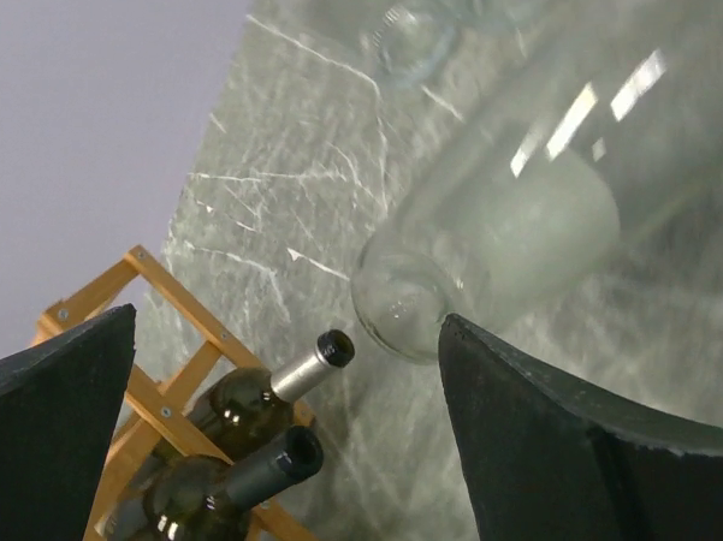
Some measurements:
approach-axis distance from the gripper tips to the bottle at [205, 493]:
0.7 centimetres
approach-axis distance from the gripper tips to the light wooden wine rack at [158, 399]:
8.0 centimetres
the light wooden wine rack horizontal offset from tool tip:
left by 10.7 centimetres
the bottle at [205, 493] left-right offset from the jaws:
left by 5.8 centimetres
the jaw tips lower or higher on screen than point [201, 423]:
higher
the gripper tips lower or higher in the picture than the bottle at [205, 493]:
higher
